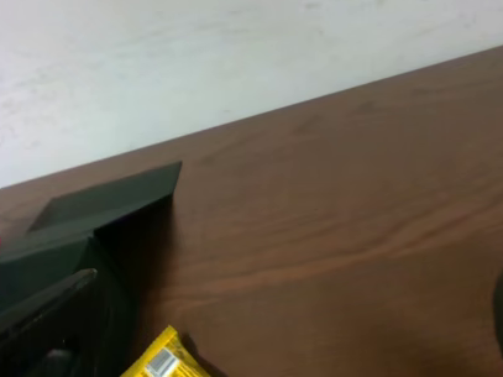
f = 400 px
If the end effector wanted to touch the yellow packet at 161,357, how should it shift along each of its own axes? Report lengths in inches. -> left by 3.7; down by 6.8; forward by 4.7
